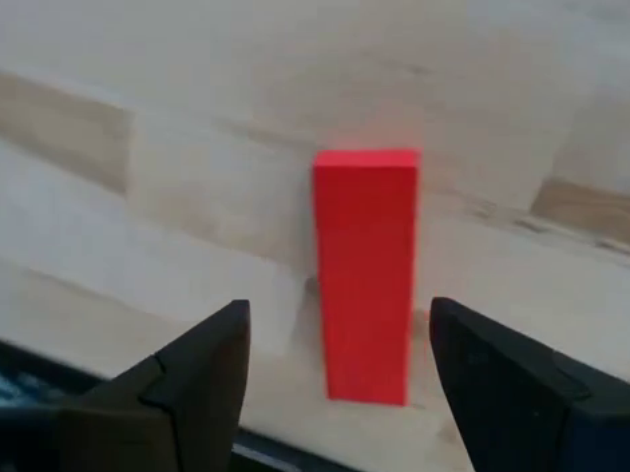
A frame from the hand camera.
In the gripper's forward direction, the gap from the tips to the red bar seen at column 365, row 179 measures 2cm.
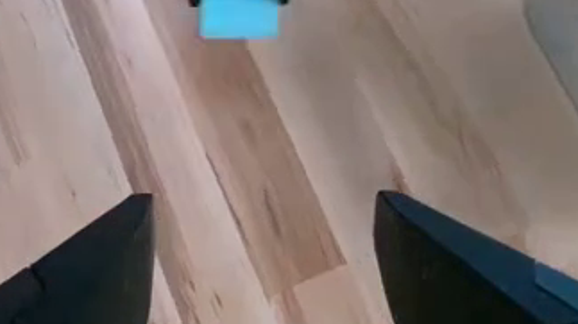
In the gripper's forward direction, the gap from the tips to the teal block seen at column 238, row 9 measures 12cm.
